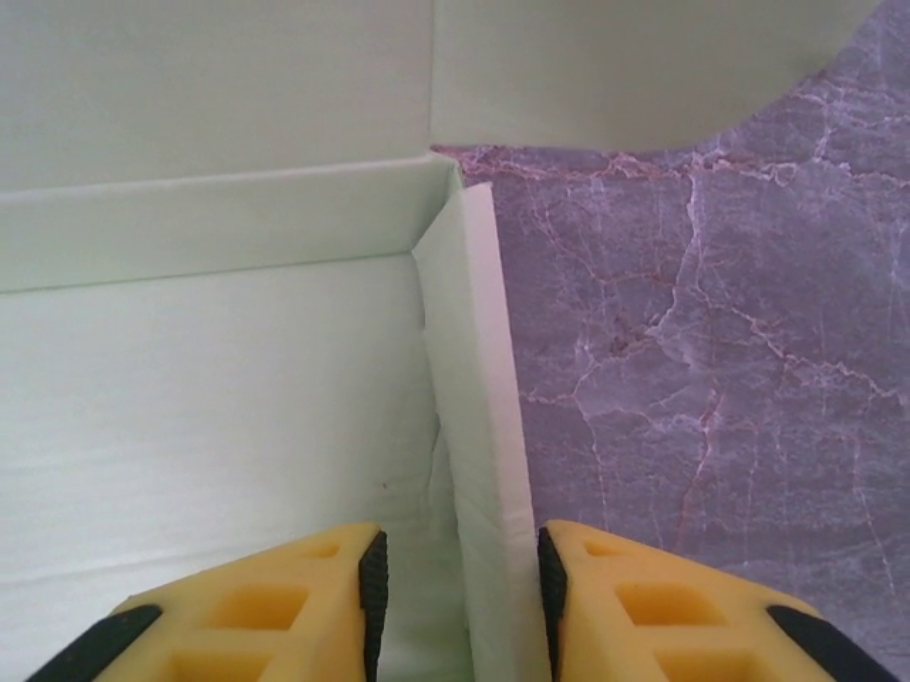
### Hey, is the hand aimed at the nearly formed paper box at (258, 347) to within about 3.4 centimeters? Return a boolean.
False

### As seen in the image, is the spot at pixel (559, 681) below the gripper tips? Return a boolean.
True

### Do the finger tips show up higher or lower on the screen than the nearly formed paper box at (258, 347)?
Lower

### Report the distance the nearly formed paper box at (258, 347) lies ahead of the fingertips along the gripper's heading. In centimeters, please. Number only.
3.5

